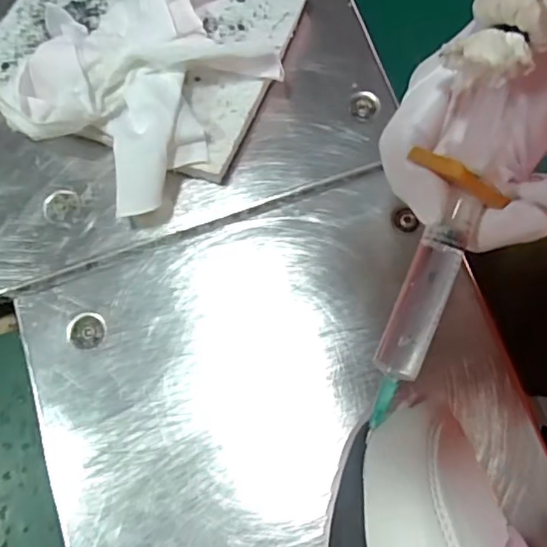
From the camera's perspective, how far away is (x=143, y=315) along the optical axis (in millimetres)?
320

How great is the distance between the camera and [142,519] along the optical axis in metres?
0.301

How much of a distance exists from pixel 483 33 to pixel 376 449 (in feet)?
0.506

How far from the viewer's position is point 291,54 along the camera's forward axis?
34.2cm

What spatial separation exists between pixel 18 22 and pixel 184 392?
9.12 inches

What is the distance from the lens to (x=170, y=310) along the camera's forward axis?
0.319m

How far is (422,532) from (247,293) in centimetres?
15.6

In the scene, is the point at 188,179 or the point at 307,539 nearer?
the point at 307,539

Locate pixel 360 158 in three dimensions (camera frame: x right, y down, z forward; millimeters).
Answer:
(51, -67, 326)

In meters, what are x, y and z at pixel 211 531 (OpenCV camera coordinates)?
(-0.028, 0.122, 0.296)

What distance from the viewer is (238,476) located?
0.300 m

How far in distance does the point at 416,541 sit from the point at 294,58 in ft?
0.867

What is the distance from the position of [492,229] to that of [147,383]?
192 millimetres

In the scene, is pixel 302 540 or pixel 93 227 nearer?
pixel 302 540

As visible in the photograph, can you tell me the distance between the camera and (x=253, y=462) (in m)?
0.301

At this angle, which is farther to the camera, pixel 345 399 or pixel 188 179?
pixel 188 179

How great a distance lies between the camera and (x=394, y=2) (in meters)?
1.271

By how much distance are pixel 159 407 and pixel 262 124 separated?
0.163 m

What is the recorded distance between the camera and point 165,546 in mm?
297

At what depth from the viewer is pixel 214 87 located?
1.060ft

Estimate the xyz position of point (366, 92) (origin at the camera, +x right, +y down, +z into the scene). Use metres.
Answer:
(0.056, -0.108, 0.332)
